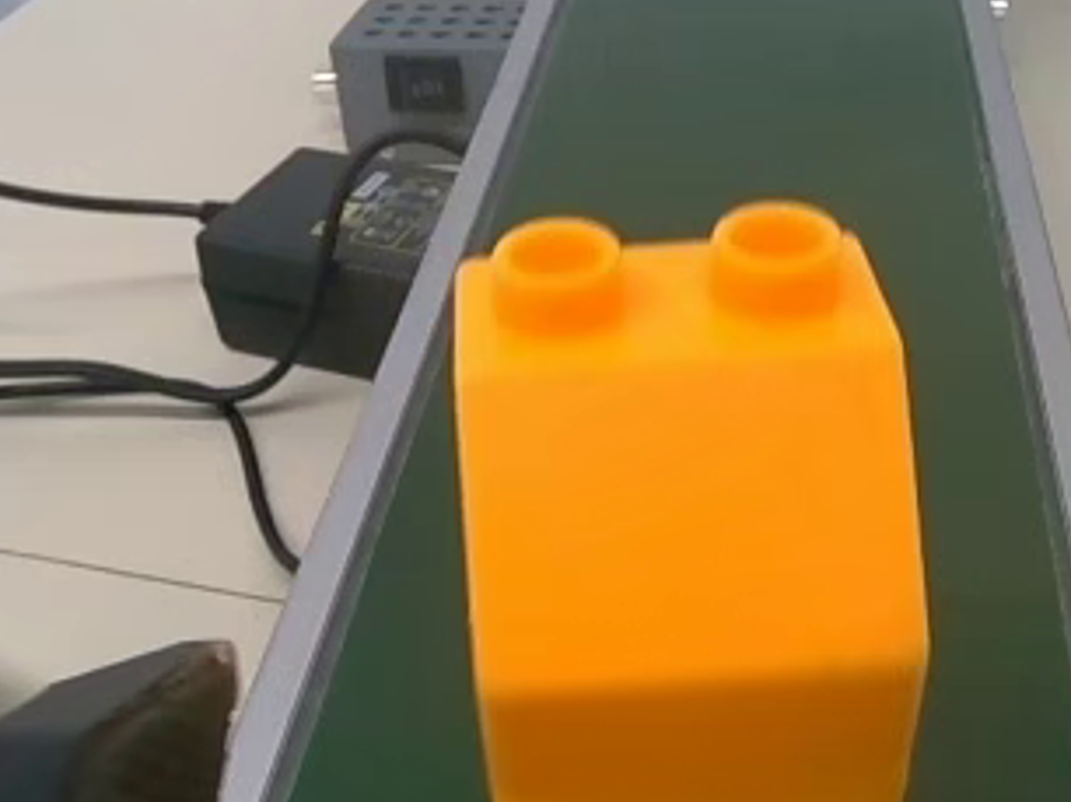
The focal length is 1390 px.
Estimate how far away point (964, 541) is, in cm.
16.5
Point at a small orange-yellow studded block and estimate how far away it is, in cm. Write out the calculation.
Location: (687, 485)
Opposite edges: (480, 708), (920, 675)
Size in the image = √((920 - 480)² + (708 - 675)²) = 441 px
Real size ≈ 2.9 cm
Distance = focal length × real size / size in the image = 1390 × 2.9 / 441 = 9.1 cm
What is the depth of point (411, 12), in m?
0.416
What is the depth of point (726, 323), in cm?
9.5
